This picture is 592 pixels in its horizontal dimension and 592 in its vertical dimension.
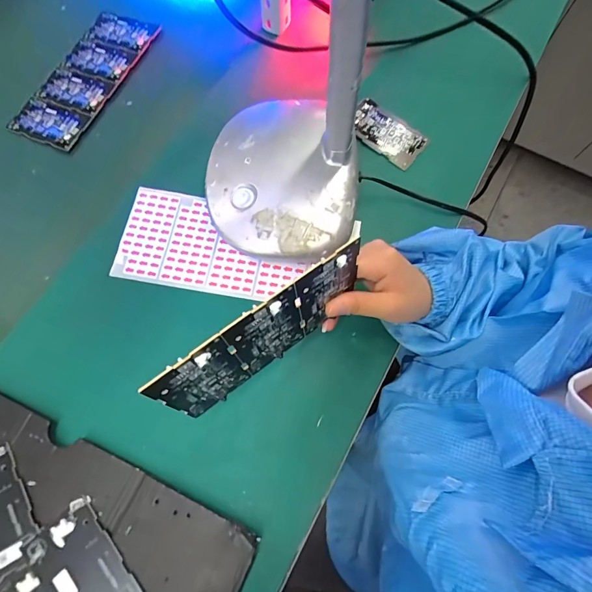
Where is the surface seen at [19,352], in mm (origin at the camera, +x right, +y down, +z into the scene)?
(-270, 56, 355)

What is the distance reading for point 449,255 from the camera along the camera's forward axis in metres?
0.338

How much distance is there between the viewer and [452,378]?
0.325m

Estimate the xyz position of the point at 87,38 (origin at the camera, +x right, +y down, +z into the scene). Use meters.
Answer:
(-0.289, -0.357, 0.504)

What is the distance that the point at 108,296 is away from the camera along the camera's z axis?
0.380 meters

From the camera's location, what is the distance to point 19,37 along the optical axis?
0.510 meters

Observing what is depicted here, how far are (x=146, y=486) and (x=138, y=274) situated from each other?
0.203m

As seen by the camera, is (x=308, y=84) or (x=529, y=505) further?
(x=308, y=84)

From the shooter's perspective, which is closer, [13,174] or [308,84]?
[13,174]

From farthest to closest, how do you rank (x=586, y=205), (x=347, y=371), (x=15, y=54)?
1. (x=586, y=205)
2. (x=15, y=54)
3. (x=347, y=371)

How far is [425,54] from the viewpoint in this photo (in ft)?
1.645

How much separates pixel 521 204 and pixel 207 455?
4.482ft

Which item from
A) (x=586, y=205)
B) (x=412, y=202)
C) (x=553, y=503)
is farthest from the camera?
(x=586, y=205)

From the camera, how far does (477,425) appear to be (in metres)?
0.266

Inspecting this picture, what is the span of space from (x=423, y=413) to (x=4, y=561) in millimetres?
360

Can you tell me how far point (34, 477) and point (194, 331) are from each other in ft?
0.596

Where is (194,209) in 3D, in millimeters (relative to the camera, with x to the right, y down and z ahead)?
(-114, -97, 408)

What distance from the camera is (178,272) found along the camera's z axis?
387 millimetres

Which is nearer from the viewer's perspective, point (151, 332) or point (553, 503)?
point (553, 503)

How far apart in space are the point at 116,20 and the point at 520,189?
1.255m

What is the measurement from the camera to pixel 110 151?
18.50 inches

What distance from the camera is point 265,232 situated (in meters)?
0.362

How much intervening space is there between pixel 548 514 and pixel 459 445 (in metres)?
0.071
